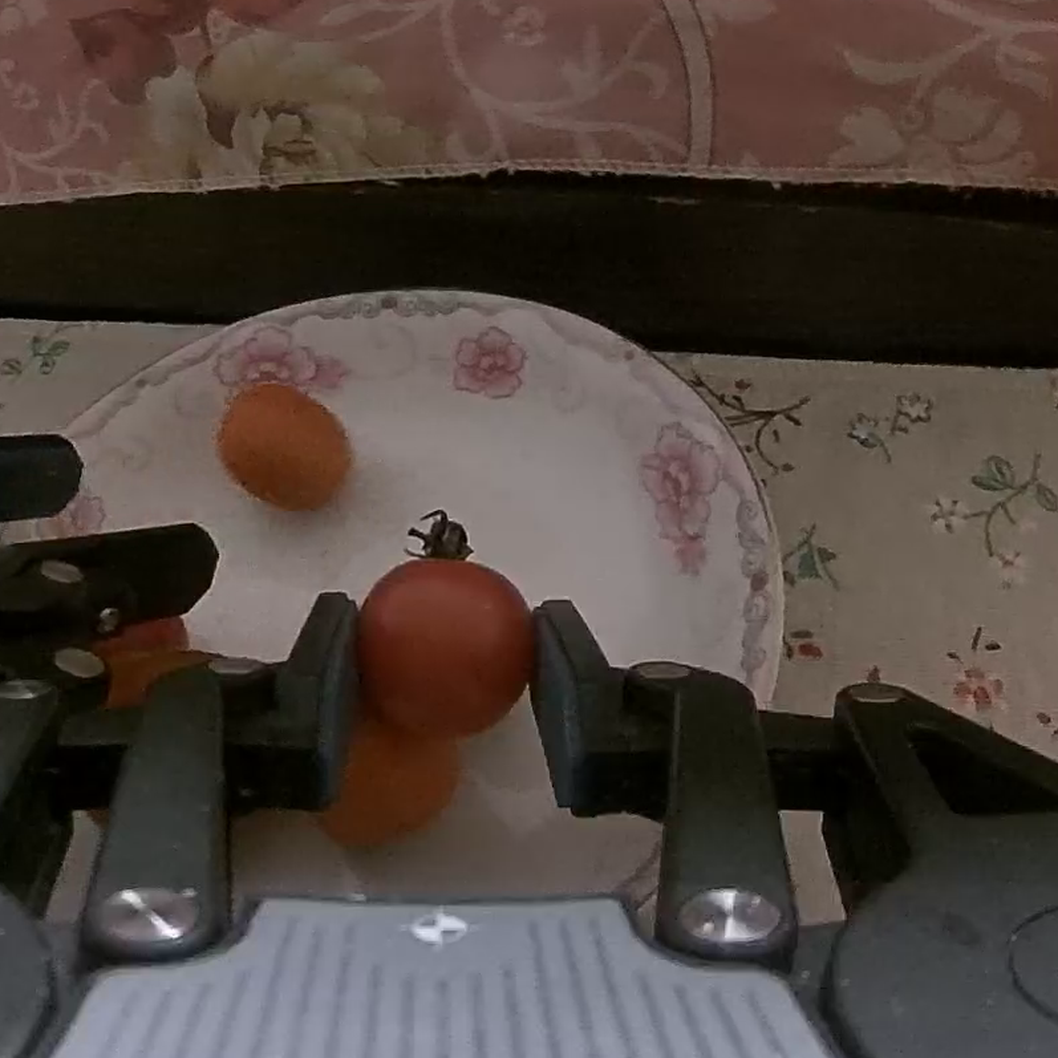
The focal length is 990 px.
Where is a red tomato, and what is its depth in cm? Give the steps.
Position in the image: (445, 647)
Endpoints: (439, 736), (452, 559)
Apparent size = √((452 - 439)² + (736 - 559)²) = 177 px
Actual size ≈ 2.5 cm
Distance = focal length · actual size / apparent size = 990 · 2.5 / 177 = 14.0 cm
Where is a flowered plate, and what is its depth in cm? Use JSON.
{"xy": [594, 479], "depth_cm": 22.0}
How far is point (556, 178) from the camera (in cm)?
24.1
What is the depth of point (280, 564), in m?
0.232
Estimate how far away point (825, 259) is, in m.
0.228
